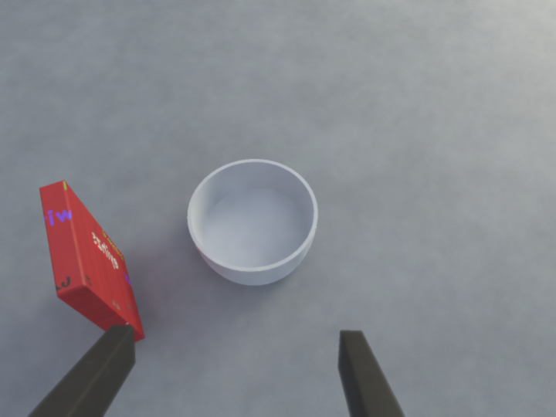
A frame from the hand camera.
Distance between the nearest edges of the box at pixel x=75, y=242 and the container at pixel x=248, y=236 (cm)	4.4 centimeters
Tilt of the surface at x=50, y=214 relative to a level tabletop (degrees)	0°
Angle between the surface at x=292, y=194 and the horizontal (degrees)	81°
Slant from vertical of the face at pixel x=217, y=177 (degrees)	2°
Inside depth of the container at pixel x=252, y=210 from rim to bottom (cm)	2.6 centimeters
